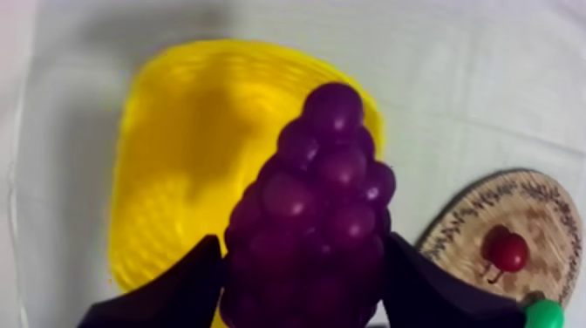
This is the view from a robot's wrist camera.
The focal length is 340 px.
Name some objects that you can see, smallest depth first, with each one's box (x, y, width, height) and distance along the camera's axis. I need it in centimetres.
- red cherry: [489, 233, 40, 39], 32.7 cm
- yellow basket: [109, 40, 272, 250], 33.7 cm
- round wooden board: [418, 169, 164, 137], 35.8 cm
- red cherry: [480, 225, 31, 37], 36.6 cm

